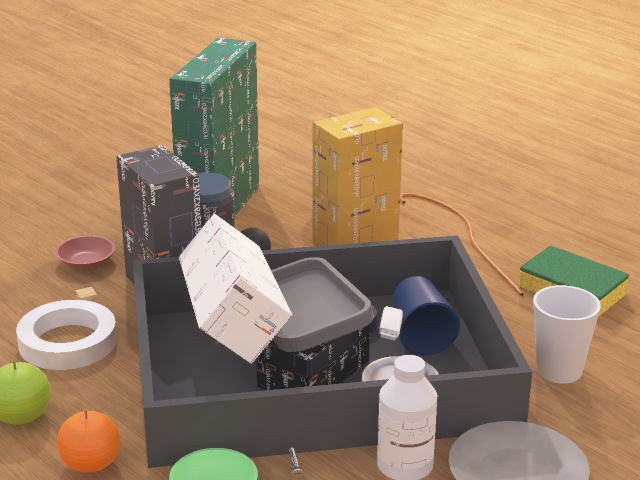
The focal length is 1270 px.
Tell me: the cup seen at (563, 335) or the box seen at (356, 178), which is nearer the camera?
That would be the cup.
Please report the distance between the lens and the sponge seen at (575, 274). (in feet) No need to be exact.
5ft.
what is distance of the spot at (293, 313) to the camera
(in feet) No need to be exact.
Looks like 5ft.
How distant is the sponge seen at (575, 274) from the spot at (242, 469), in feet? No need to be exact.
Somewhere around 2ft.
